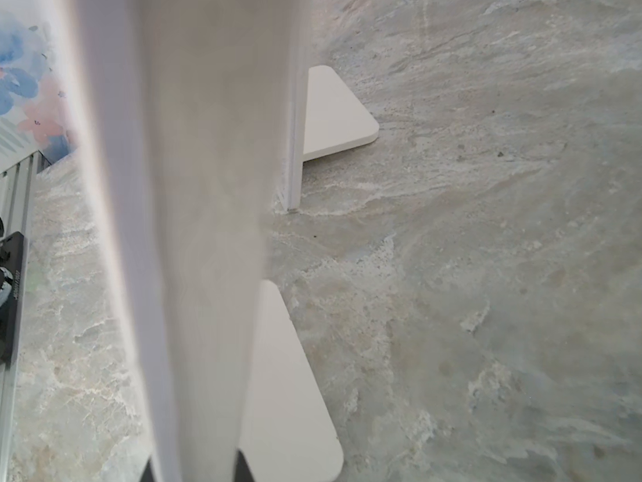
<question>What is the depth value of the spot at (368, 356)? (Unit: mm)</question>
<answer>Around 288 mm.</answer>
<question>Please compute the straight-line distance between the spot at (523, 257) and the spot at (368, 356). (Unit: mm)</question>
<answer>They're about 121 mm apart.</answer>
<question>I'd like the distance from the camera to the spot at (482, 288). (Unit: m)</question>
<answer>Somewhere near 0.303 m.</answer>
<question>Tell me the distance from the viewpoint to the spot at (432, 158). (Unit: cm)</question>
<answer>38.0 cm, roughly.</answer>
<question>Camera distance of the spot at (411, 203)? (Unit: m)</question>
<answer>0.356 m, roughly.</answer>
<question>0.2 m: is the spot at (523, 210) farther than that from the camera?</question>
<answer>yes</answer>
